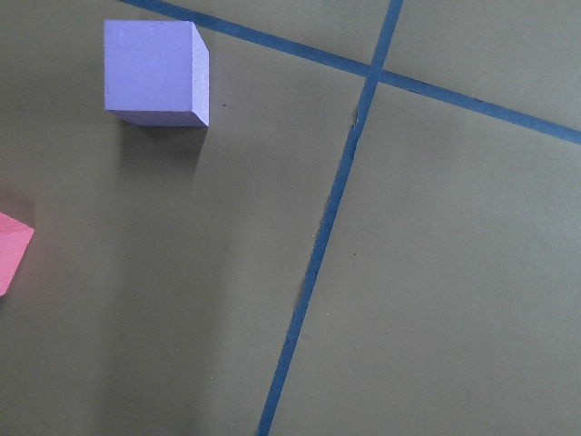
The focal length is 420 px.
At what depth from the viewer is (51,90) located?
1.111 feet

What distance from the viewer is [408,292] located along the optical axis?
0.351 m

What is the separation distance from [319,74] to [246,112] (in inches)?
2.61

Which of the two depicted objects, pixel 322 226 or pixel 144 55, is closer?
pixel 144 55

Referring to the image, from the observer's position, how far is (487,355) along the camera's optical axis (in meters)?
0.355

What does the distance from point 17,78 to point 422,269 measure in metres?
0.366

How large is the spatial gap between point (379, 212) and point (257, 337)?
0.479 feet

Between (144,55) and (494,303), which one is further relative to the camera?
(494,303)

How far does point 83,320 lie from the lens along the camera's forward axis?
0.349 meters

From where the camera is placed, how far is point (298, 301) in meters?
0.350

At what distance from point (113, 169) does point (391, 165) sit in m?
0.227

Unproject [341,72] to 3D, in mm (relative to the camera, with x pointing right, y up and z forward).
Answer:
(41, 117, 340)

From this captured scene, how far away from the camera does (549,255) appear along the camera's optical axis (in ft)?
1.149

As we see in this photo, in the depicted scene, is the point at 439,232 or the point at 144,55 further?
the point at 439,232

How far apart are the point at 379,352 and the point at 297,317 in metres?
0.076

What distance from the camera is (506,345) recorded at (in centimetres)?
35.4

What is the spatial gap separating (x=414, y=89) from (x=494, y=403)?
0.897 ft

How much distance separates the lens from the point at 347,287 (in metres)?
0.350

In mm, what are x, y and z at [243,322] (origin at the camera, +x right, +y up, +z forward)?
(-40, -89, 351)

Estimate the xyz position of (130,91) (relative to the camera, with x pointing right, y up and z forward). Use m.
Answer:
(-0.108, 0.084, 0.280)

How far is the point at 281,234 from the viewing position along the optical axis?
0.347 meters
